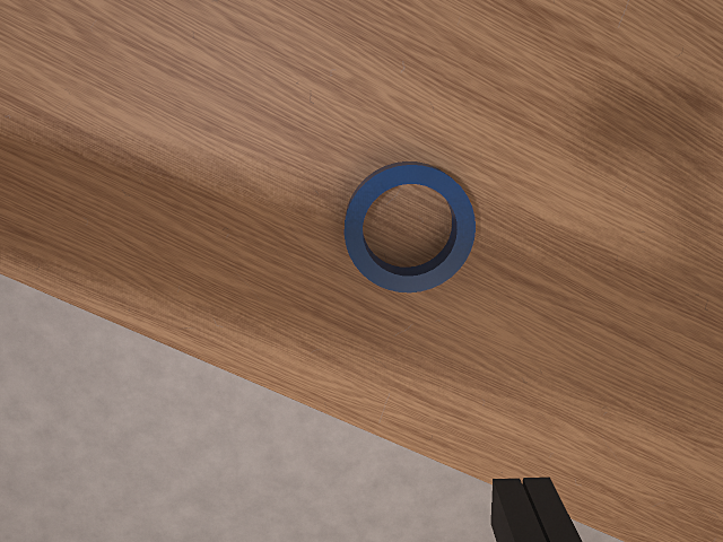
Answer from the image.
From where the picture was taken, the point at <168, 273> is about 44.9 centimeters away.
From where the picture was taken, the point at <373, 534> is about 137.6 centimeters away.
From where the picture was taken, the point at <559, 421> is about 49.8 centimeters away.
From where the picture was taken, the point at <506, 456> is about 51.1 centimeters away.
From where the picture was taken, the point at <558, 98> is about 40.5 centimeters away.
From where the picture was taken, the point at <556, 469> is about 51.6 centimeters away.
